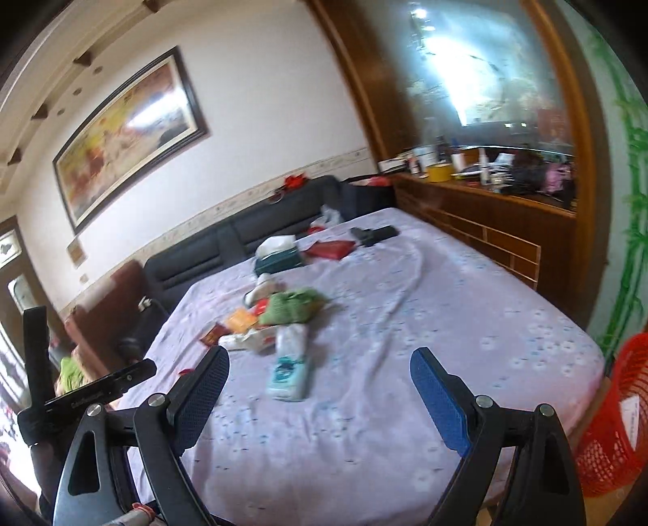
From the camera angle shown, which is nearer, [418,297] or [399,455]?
[399,455]

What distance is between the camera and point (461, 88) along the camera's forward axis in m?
0.581

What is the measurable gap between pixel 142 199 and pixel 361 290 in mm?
2229

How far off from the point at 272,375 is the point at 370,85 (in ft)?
5.112

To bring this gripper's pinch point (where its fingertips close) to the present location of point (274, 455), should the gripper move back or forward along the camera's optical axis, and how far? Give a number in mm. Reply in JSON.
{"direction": "forward", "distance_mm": 126}

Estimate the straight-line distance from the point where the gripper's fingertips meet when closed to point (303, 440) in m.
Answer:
0.216

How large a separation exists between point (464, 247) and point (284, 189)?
5.062 feet

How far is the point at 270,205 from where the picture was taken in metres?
1.745

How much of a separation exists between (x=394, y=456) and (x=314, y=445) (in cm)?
9.9

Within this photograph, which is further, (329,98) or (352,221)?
(329,98)

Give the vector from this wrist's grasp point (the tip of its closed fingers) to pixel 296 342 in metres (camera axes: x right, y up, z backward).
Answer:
(-0.036, -0.059, -0.243)

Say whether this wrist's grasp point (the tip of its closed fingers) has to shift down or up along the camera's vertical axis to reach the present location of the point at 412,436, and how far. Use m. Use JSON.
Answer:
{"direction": "down", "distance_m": 0.137}

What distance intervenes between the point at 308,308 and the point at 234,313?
0.225 m

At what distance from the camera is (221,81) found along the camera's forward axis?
55.82 inches

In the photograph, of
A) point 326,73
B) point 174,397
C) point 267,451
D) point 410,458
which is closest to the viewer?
point 174,397

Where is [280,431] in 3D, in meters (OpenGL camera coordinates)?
(-0.053, -0.203, -0.289)

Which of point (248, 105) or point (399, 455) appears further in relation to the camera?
point (248, 105)

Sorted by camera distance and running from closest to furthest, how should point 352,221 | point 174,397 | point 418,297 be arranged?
1. point 174,397
2. point 418,297
3. point 352,221

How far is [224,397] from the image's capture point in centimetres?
37.3

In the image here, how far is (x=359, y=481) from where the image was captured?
19.6 centimetres

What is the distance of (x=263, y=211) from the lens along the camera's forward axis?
5.721ft

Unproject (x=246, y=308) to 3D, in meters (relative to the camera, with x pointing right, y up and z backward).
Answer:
(-0.194, -0.076, -0.638)

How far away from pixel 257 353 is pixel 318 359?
135 millimetres

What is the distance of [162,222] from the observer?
6.171 feet

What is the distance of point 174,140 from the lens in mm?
1572

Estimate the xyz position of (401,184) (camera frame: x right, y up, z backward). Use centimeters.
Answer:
(44.9, 52.5, -124.3)

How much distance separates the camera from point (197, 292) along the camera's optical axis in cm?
89.2
